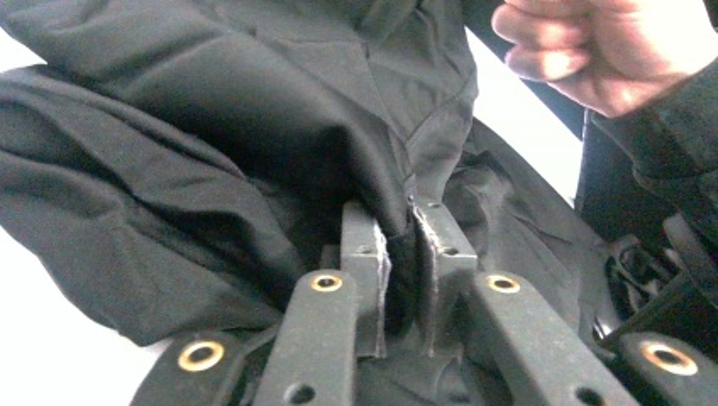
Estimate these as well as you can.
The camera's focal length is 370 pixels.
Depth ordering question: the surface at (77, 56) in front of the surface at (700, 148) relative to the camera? yes
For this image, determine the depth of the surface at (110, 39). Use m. 0.098 m
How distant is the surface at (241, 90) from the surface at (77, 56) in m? 0.043 m
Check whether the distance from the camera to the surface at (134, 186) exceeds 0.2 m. no
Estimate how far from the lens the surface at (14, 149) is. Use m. 0.082 m
